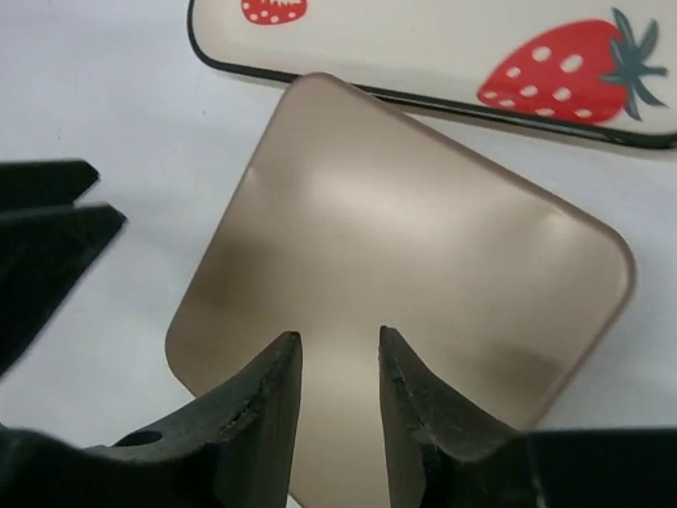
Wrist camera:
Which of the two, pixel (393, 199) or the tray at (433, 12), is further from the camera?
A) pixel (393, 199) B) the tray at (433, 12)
B
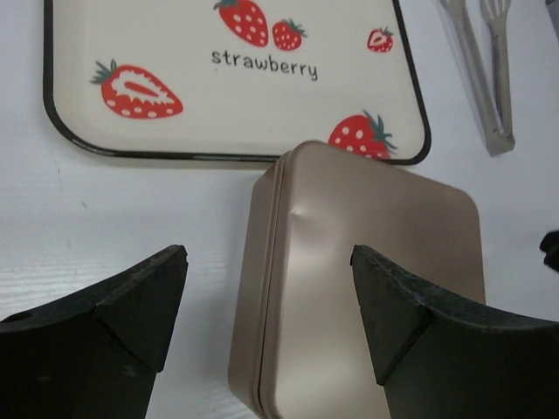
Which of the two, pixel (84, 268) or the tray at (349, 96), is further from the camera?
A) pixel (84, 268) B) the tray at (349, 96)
B
